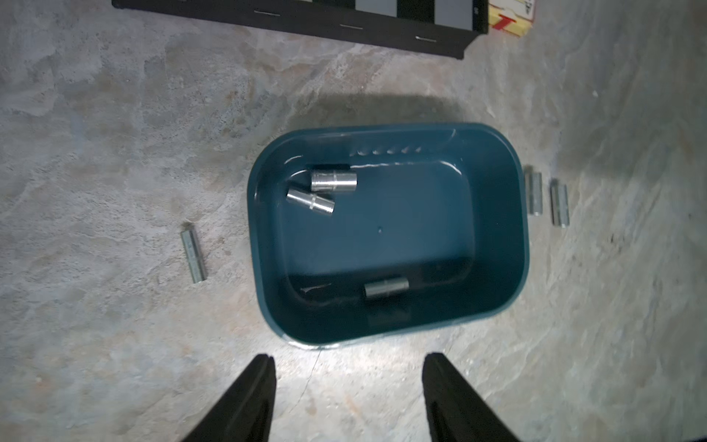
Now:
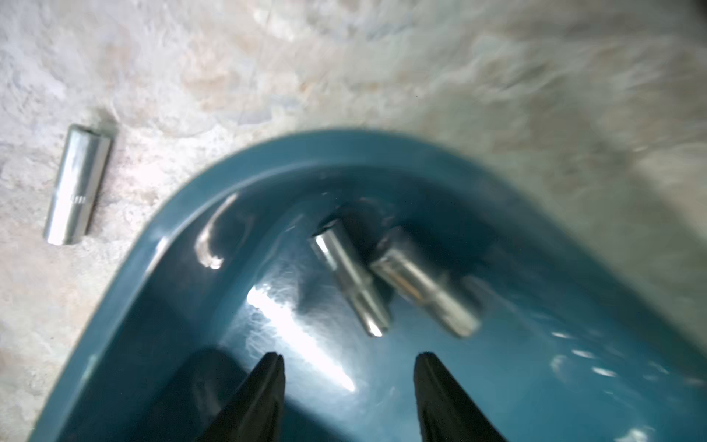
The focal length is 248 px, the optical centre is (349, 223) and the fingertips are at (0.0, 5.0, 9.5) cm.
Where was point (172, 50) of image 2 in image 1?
[195, 182]
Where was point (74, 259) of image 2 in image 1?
[207, 292]
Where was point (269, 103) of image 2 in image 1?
[239, 171]
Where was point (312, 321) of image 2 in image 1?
[308, 232]
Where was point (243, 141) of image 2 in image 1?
[240, 191]
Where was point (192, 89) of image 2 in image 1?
[210, 189]
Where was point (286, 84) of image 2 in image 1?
[240, 161]
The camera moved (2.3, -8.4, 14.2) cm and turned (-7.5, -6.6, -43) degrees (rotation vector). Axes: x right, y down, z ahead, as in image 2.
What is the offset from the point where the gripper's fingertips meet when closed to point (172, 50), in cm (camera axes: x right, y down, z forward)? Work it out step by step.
In image 1: (195, 182)
Lens distortion: small
With the camera's turn undone = (195, 182) rotated by (7.5, 6.6, 43) degrees = (302, 68)
Disparity in x = 302 − 172 = 130 px
Pixels from centre = 302 − 349 = -47 px
Depth = (focal length × move right − pixels from centre × move ahead) ÷ disparity = (248 × 2.3 − (-47) × 14.2) ÷ 130 = (570.4 − (-667.4)) ÷ 130 = 1237.8 ÷ 130 = 9.5 cm
Right of the camera ≈ -6.8 cm
Down from the camera ≈ -6.3 cm
From the fingertips = (right, down, depth) − fingertips = (-6.8, -6.3, 9.5) − (0.0, 5.0, 9.5) = (-6.8, -11.3, 0.0) cm
Between the fingers? no
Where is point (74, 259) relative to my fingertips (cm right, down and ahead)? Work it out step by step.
In image 1: (207, 292)
Lens distortion: small
With the camera's turn undone = (207, 292) rotated by (7.5, 6.6, 43) degrees = (244, 160)
Disparity in x = 244 − 74 = 170 px
Pixels from centre = 244 − 349 = -105 px
Depth = (focal length × move right − pixels from centre × move ahead) ÷ disparity = (248 × 2.3 − (-105) × 14.2) ÷ 170 = (570.4 − (-1491)) ÷ 170 = 2061.4 ÷ 170 = 12.1 cm
Right of the camera ≈ -13.5 cm
Down from the camera ≈ 1.6 cm
From the fingertips = (right, down, depth) − fingertips = (-13.5, 1.6, 12.1) − (0.0, 5.0, 9.5) = (-13.5, -3.4, 2.6) cm
Between the fingers? no
